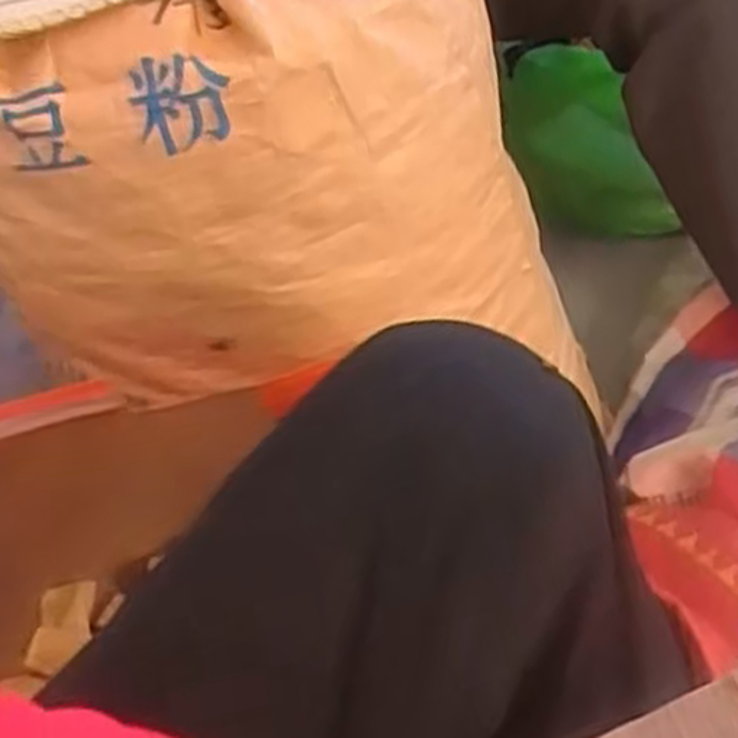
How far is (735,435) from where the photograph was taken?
2.445ft

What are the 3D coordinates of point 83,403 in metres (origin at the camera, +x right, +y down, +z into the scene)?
(-0.138, 0.014, 0.575)

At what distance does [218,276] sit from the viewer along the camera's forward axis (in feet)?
1.834

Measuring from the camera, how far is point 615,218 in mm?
983

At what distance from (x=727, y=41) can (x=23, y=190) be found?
0.391 m

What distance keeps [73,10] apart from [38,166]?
0.075 m

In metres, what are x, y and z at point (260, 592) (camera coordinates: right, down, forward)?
(-0.032, 0.067, 0.367)

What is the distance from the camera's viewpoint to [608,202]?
969 mm

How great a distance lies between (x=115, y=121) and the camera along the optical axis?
1.682 feet

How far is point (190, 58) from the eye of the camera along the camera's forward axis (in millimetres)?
497

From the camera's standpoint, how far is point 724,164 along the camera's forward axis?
0.669 meters

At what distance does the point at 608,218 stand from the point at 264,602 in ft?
2.291

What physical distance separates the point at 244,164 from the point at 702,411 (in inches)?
17.35

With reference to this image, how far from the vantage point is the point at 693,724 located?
42.3 cm

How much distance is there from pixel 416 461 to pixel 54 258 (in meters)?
0.293

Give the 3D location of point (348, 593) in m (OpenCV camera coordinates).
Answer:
(-0.005, 0.068, 0.364)

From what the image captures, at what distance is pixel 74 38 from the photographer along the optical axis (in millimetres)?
507
